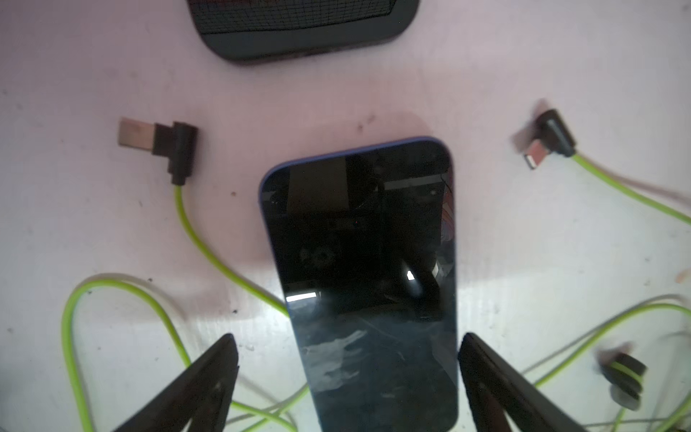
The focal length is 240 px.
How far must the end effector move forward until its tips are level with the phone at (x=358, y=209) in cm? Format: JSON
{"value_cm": 2.2}
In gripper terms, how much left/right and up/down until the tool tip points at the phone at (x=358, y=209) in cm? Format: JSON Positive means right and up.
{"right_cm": 0.5, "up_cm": 4.7}
